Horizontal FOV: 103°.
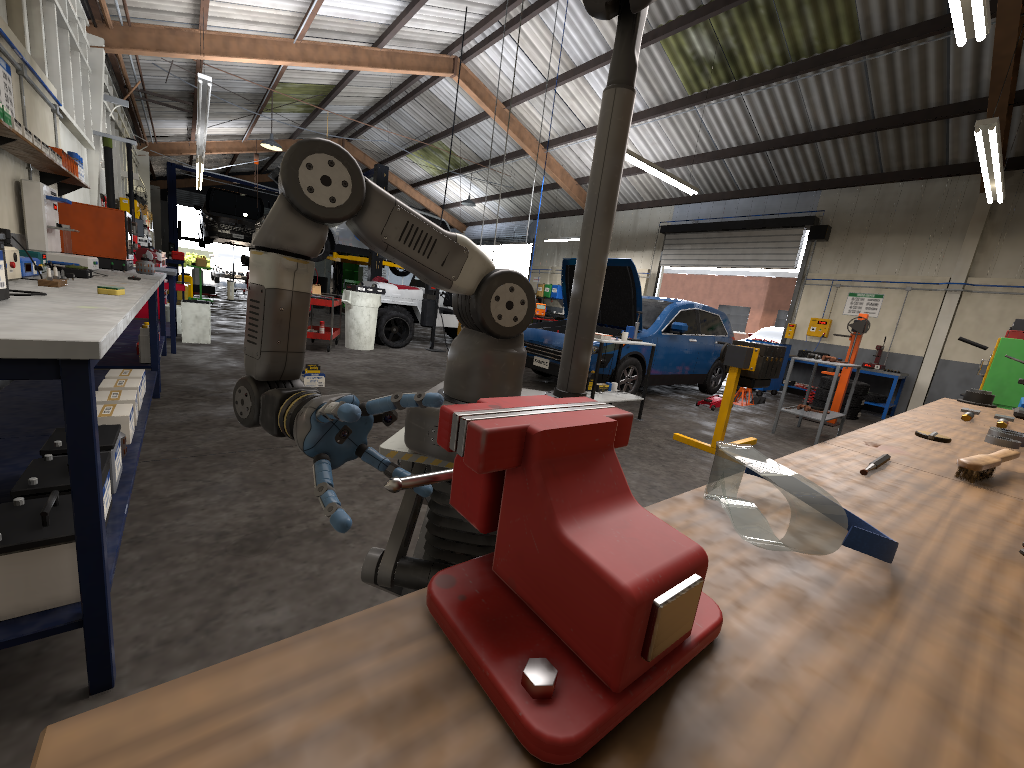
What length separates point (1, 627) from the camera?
36.58 inches

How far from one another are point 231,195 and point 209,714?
1762.8 cm

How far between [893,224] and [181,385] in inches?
424.93

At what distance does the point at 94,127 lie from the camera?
18.372 ft

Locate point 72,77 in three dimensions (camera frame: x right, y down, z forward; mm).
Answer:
(-5295, -3693, 4905)

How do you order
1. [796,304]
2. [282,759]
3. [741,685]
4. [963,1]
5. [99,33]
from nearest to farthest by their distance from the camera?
[282,759]
[741,685]
[963,1]
[99,33]
[796,304]

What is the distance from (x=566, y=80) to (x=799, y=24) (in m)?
3.771

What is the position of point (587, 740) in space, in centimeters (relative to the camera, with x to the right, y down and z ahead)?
(3.4, 15.9, 18.2)

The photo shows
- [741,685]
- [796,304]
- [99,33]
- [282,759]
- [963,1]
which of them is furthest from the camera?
[796,304]

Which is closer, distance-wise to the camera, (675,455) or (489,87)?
(675,455)

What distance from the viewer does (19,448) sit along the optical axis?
5.634 ft

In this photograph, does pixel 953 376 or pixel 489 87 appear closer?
pixel 953 376

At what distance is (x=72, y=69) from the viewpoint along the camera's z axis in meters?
4.890

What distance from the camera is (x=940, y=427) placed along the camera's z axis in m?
1.205

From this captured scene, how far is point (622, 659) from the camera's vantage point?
198mm

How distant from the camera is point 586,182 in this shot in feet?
35.617

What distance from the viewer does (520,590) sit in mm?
254

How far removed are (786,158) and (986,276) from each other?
12.180 ft

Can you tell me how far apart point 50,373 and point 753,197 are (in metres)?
11.153

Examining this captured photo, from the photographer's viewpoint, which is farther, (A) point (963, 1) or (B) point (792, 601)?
(A) point (963, 1)

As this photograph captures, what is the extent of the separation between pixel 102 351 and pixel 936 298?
32.716 ft

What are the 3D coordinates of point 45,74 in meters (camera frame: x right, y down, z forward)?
(-4.172, -2.768, 3.640)

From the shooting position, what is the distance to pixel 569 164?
10713 mm
